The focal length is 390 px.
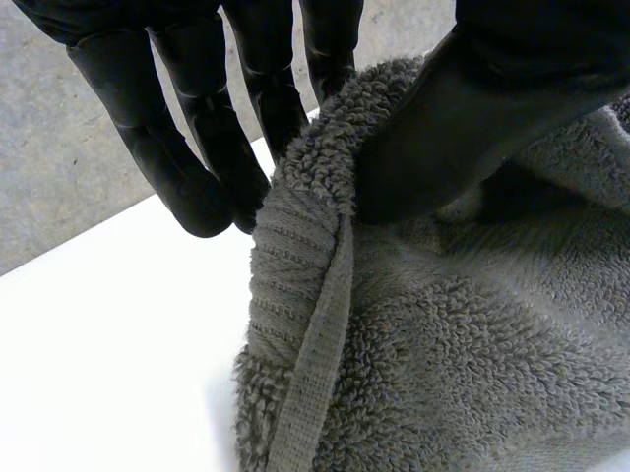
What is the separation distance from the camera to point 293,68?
0.724 meters

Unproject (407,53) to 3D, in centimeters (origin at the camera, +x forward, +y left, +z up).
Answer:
(84.1, -19.9, 40.7)

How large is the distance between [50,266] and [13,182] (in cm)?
14.2

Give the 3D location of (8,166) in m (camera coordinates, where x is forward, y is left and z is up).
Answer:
(0.550, 0.442, 0.105)

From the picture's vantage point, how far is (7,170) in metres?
0.552

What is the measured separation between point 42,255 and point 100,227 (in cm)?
9.1

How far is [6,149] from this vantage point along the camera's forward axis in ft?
1.786

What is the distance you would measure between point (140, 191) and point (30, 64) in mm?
224

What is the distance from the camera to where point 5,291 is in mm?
513

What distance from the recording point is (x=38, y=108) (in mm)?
549

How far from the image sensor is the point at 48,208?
1.935 ft

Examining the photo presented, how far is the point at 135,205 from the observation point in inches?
25.45

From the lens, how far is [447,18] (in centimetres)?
86.9

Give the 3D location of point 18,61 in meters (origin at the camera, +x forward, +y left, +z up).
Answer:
(0.525, 0.407, 0.244)

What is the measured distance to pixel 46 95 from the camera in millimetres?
550
